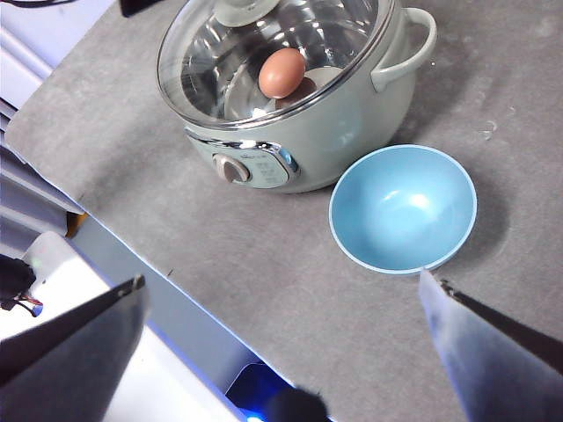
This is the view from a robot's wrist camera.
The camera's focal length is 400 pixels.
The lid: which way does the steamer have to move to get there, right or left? left
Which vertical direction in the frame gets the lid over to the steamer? down
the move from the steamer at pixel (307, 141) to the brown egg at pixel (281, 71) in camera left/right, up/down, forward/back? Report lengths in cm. left by 2.4 centimetres, then up by 8.7 centimetres, then forward by 7.5 centimetres
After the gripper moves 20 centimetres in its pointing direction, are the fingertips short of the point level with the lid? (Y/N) Y
